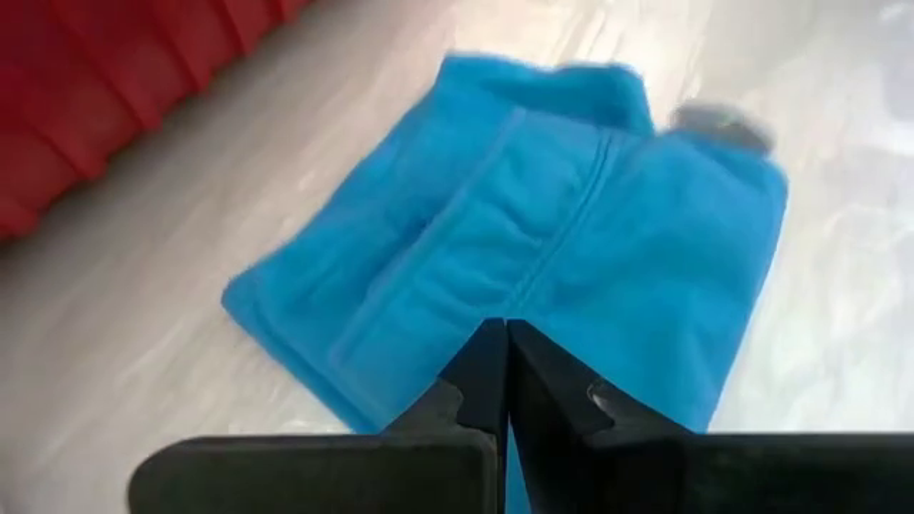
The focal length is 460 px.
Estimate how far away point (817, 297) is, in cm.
17.1
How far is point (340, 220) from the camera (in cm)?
18.8
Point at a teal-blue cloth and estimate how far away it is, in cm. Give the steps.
Location: (553, 216)
Edge pixels: (284, 244), (775, 242)
Apparent size = √((775 - 284)² + (244 - 242)²) = 491 px
Physical size ≈ 18.4 cm
Depth = focal length · physical size / apparent size = 460 · 18.4 / 491 = 17.2 cm
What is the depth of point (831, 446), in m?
0.035
